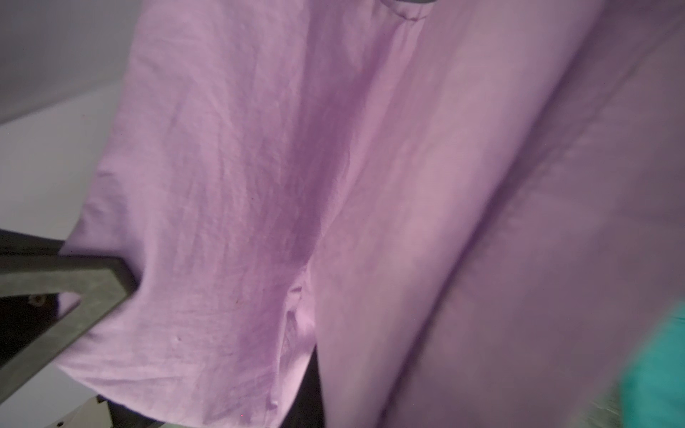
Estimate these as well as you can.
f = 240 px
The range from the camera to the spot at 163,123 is 6.9 centimeters.
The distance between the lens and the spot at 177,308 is 8.5 centimeters.
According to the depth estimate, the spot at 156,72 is 6.6 centimeters from the camera.
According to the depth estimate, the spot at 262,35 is 7.3 centimeters from the camera.
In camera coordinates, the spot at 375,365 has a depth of 6.3 centimeters.
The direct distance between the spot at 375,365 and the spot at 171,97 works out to 8.9 centimeters.
